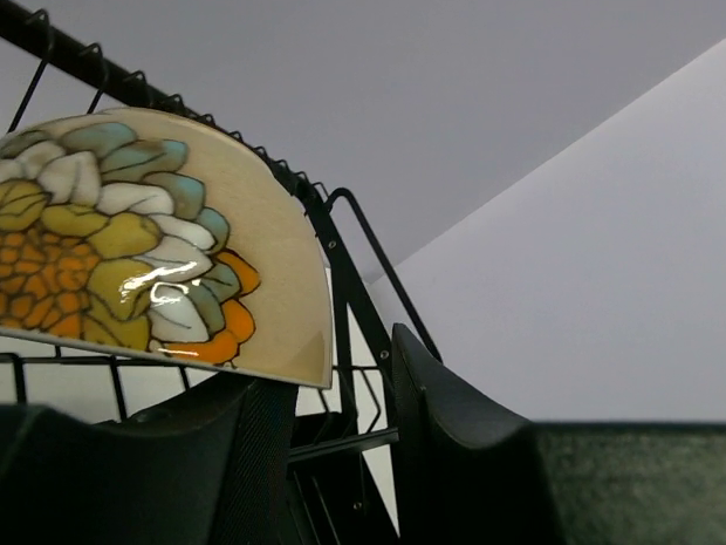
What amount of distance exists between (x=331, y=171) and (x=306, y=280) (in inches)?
17.01

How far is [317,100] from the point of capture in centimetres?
42.8

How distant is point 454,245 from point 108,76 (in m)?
0.622

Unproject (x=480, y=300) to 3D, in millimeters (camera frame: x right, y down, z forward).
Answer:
(190, 46, 739)

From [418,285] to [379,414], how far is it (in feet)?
1.653

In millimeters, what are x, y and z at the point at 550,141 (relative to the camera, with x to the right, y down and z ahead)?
(281, -196, 682)

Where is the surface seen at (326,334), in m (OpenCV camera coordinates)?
(-0.009, 0.015, 0.110)

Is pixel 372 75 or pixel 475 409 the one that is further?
pixel 372 75

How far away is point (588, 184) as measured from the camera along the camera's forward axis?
2.276ft

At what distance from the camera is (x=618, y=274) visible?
2.137 ft

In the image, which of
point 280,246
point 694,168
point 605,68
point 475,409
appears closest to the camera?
point 475,409

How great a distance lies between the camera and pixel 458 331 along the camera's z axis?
0.747m

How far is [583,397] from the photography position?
64.3 centimetres

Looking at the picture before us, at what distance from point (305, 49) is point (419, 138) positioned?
0.202 meters

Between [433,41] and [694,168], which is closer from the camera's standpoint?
[433,41]

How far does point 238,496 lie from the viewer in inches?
3.06

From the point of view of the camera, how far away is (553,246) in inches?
27.60

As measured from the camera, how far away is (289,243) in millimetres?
108

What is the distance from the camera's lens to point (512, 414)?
0.251 feet

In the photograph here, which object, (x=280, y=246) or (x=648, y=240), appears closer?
(x=280, y=246)

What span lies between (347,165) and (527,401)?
0.436 meters

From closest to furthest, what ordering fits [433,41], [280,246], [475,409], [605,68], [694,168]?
[475,409], [280,246], [433,41], [605,68], [694,168]

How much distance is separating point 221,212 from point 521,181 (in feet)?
2.351
